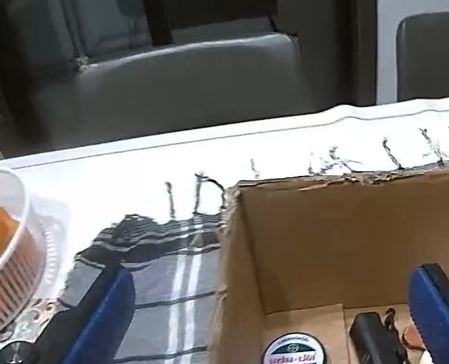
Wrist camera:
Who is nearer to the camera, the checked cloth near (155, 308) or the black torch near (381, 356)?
Going with the black torch.
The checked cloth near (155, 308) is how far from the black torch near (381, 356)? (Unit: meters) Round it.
0.21m or so.
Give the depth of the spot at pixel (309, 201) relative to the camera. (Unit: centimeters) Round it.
The spot at pixel (309, 201) sits about 26cm away.
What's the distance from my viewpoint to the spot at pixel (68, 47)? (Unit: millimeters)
1466mm or so.
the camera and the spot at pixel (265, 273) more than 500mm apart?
No.
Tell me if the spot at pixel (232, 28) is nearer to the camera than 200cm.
No.
